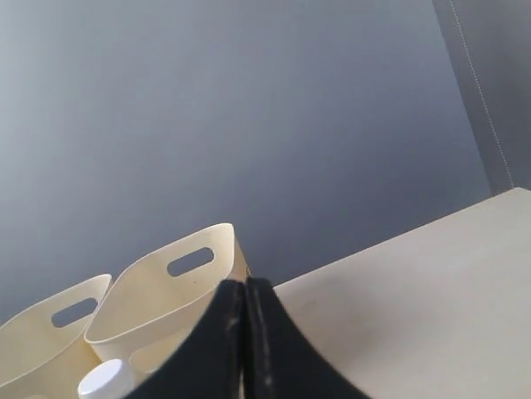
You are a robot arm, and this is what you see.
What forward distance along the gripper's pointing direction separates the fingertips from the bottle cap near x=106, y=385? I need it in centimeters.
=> 15.8 centimeters
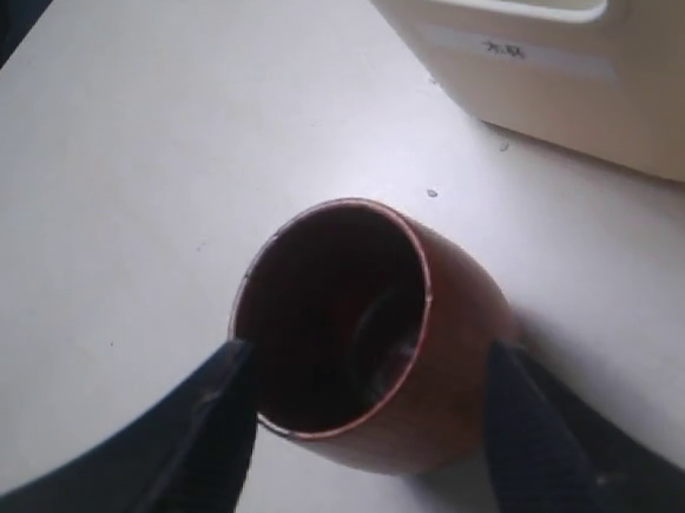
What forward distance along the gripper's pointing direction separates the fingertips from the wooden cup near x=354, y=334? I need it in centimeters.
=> 8.3 centimeters
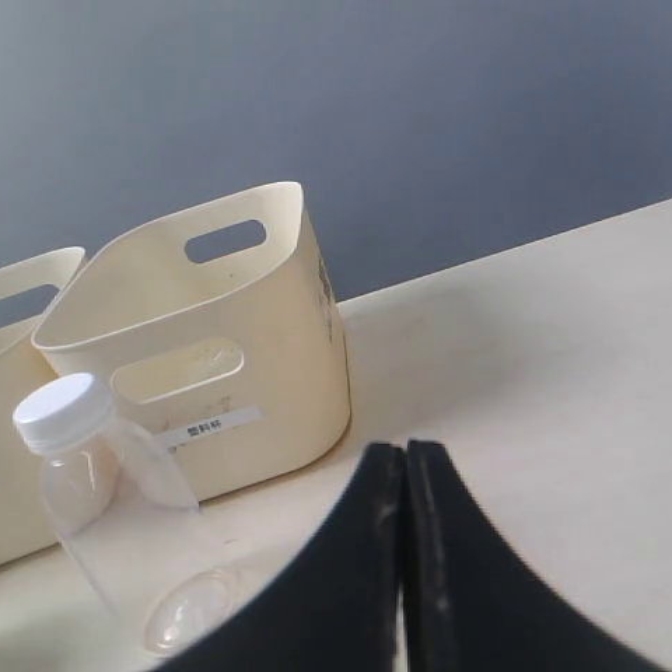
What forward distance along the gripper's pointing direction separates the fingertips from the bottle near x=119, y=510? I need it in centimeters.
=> 17.5 centimeters
